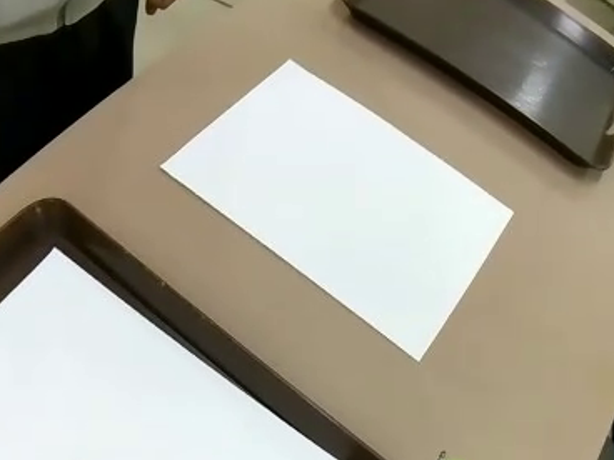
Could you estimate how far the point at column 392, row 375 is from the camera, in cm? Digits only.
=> 49.3
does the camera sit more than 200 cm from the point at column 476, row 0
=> No
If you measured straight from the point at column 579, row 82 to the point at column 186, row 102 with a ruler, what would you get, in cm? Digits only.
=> 53.9
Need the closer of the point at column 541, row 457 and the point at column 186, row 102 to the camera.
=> point at column 541, row 457
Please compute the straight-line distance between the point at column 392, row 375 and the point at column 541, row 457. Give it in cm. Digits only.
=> 15.9
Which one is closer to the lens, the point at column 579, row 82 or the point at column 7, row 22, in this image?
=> point at column 7, row 22
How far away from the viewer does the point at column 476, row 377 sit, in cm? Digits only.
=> 51.0
